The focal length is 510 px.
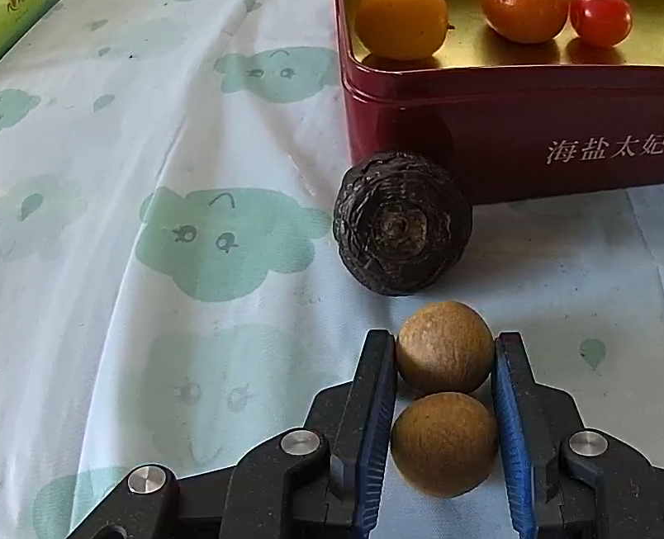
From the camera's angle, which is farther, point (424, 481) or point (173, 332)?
point (173, 332)

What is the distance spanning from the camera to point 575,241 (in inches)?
5.70

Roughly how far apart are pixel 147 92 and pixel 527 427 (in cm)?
21.2

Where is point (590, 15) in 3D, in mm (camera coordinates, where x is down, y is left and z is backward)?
(-117, -115, -189)

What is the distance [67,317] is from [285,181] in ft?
0.291

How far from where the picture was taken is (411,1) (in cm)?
18.5

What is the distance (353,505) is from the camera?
3.01 inches

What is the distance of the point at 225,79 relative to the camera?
0.214 metres

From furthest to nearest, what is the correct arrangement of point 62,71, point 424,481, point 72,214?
point 62,71, point 72,214, point 424,481

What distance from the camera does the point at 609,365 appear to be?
0.396 feet

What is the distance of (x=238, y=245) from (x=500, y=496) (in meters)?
0.106

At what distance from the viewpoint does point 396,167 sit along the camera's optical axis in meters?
0.125

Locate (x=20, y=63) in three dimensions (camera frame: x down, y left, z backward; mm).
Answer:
(-119, 208, -262)

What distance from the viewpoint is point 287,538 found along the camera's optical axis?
66 mm

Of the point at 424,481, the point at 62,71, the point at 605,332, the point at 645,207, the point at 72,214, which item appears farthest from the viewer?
the point at 62,71

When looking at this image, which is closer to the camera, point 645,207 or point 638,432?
point 638,432

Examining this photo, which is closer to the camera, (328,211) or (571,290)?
(571,290)

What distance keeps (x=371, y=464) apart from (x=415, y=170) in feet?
0.238

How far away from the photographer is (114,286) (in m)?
0.156

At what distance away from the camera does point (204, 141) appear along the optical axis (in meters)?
0.191

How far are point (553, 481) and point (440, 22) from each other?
181 mm

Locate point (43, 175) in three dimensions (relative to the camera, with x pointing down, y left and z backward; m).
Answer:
(-0.036, 0.129, -0.195)

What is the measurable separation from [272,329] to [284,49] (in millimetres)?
146
